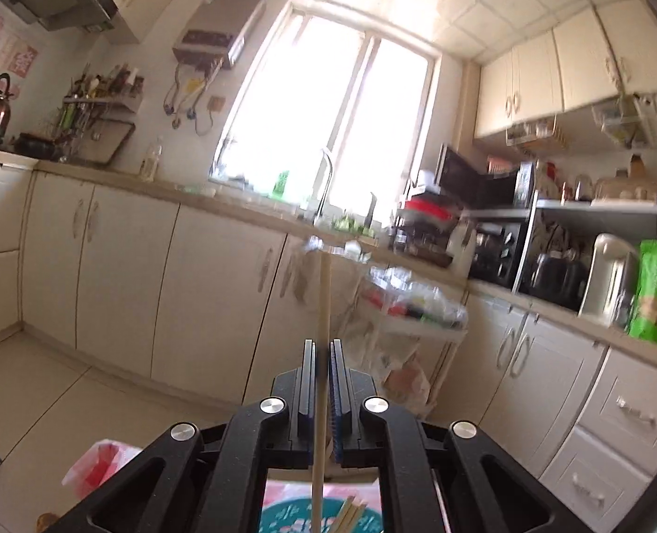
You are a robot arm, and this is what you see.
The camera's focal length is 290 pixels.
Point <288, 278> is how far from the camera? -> ~93.4 centimetres
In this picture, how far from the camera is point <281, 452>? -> ~6.4 centimetres
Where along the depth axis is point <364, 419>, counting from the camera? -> ~7.6 centimetres
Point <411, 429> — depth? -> ~6.6 centimetres
